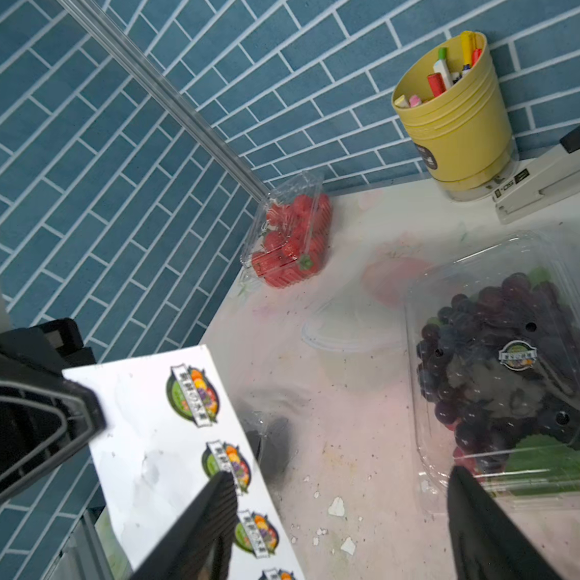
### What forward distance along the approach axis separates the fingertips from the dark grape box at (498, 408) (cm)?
12.5

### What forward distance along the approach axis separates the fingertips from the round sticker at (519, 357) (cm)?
14.2

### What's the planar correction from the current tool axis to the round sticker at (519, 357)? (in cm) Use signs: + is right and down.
[13.6, 6.9]

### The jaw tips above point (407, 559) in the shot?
yes

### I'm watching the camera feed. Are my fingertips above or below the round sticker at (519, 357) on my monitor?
below

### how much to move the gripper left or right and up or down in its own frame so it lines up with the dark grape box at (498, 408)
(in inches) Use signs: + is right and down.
[4.7, 3.9]

